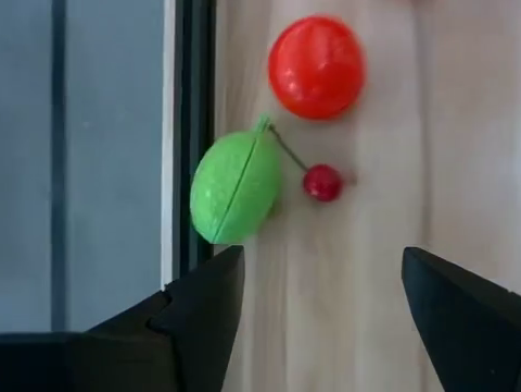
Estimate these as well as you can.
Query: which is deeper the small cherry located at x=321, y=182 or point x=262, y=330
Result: point x=262, y=330
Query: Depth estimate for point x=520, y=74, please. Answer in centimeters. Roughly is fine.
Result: 18 centimeters
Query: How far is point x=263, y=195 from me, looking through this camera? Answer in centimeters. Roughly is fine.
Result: 20 centimeters
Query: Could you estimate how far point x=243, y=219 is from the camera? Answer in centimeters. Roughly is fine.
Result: 20 centimeters
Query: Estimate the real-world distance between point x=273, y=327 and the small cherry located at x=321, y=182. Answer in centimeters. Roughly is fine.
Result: 10 centimeters
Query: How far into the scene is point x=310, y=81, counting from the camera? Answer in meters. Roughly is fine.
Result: 0.18 meters
